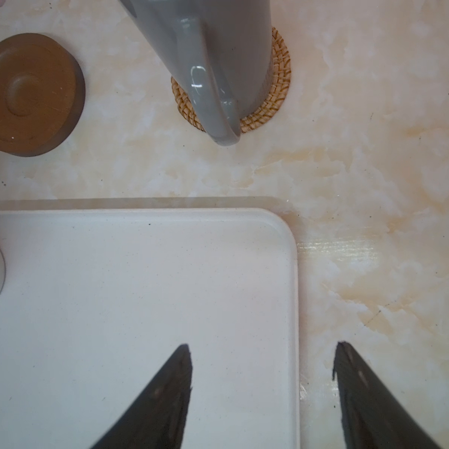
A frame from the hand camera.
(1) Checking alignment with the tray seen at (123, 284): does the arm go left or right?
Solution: Left.
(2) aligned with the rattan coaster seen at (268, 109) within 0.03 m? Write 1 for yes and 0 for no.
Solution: 0
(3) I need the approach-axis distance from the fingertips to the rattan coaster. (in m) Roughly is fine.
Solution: Around 0.17 m.
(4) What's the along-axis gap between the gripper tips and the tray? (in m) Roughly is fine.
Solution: Around 0.11 m.
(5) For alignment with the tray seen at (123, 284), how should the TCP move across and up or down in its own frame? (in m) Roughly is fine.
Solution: 0.12 m to the left, 0.06 m down.
